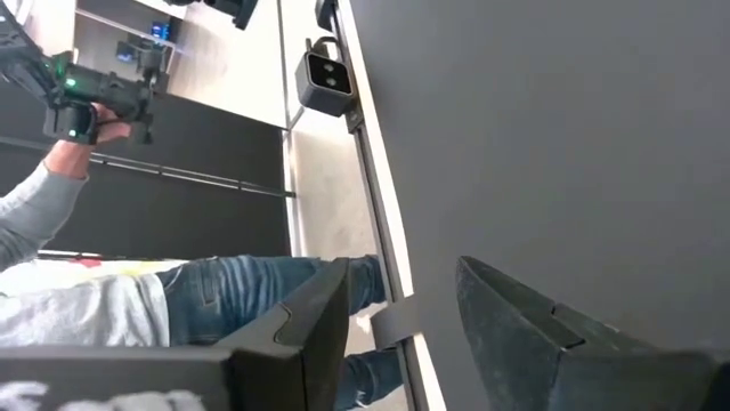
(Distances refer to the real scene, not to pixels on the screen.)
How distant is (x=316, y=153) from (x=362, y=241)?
0.748 meters

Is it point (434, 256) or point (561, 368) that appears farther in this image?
point (434, 256)

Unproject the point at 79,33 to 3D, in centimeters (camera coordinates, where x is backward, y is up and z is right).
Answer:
(-471.7, 225.1, -371.3)

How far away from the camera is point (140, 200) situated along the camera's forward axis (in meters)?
1.799

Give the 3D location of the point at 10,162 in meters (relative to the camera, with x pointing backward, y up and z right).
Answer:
(-1.546, 0.191, -1.505)

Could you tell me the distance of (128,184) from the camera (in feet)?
5.903

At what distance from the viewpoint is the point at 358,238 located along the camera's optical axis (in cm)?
172.7

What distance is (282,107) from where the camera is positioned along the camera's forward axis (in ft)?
8.968

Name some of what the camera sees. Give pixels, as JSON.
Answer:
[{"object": "person", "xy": [103, 297]}]

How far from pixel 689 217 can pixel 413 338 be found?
16.2 centimetres

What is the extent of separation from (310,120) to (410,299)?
2.224 metres

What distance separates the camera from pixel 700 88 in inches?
5.56

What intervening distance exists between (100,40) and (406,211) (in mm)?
6210

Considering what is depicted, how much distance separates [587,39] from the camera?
0.179m

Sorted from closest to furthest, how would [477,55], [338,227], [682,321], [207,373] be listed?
[207,373] < [682,321] < [477,55] < [338,227]

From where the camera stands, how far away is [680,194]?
0.142 metres

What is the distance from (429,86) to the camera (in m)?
0.268

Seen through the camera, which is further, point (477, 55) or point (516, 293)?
point (477, 55)
